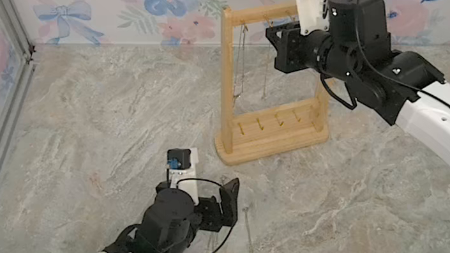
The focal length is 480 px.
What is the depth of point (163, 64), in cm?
120.4
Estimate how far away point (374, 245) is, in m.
0.908
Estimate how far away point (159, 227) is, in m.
0.638
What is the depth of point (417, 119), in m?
0.542
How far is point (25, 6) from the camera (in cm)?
117.2
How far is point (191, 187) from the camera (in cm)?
75.9
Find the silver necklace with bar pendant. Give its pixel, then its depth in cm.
(244, 106), 111.4 cm
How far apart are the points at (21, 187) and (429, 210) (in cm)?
83.1
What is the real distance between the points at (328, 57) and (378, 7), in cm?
10.2
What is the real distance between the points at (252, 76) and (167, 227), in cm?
59.1
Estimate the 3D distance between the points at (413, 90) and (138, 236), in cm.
41.6
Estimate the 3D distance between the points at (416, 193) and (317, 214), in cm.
21.2
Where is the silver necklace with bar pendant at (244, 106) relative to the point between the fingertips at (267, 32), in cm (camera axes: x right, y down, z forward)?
-2.6, 12.7, 33.2
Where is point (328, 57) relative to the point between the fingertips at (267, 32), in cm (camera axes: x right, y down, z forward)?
7.1, 5.2, -13.4
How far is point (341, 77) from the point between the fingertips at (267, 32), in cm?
18.3
